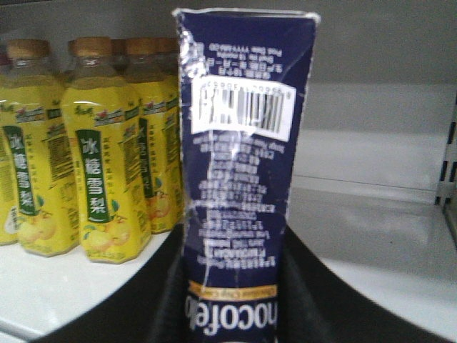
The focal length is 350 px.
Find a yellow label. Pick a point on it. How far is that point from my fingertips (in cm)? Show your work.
Where the fingertips would meet: pixel (228, 247), depth ≈ 12.0 cm
Yellow label: pixel (101, 116), depth ≈ 31.0 cm
Ahead = object depth - fingertip depth = 31.0 - 12.0 = 19.0 cm
Right of the fingertips ≈ -11.2 cm
Down from the fingertips ≈ -6.9 cm
Straight-line distance = √(ahead² + right² + down²) = √(19.0² + (-11.2)² + (-6.9)²) = 23.1 cm
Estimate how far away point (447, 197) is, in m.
0.46
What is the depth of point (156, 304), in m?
0.07
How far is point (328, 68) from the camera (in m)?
0.46
